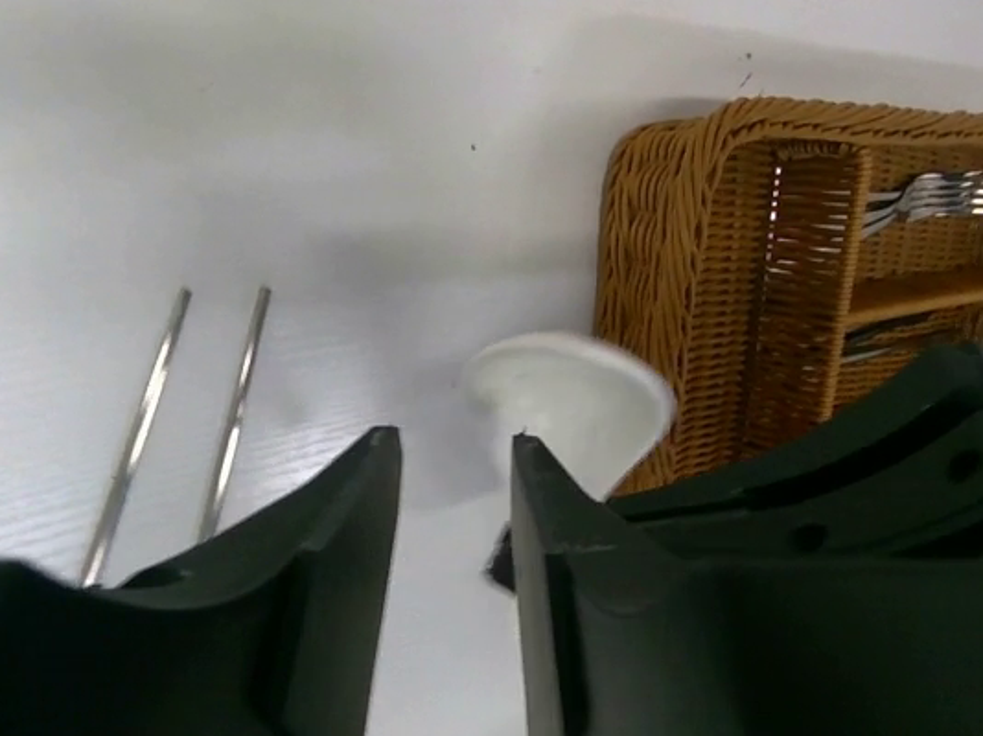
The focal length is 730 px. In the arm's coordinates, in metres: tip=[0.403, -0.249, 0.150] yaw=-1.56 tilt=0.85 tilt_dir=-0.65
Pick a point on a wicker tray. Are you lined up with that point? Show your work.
Wicker tray: pixel (739, 295)
Spot straight below the gripper: (247, 336)
Gap right in the picture ≈ 0.265 m
Gap up in the picture ≈ -0.007 m (measured in the arm's xy plane; from this camera angle, the point appears above the landing spot)
Picture right, in the arm's axes = (cos(yaw), sin(yaw)) = (cos(-1.56), sin(-1.56)) = (0.011, -1.000)
Picture up, in the arm's axes = (-sin(yaw), cos(yaw)) = (1.000, 0.011)
Move = gap right · picture right + gap up · picture up = 0.265 · (0.011, -1.000) + (-0.007) · (1.000, 0.011) = (-0.004, -0.265) m
Goal = tip + move = (0.403, -0.249) + (-0.004, -0.265) = (0.399, -0.514) m
Length of the move = √((-0.004)² + (-0.265)²) = 0.265 m
Lined up (within 0.02 m)? 0.265 ≥ 0.02, so no
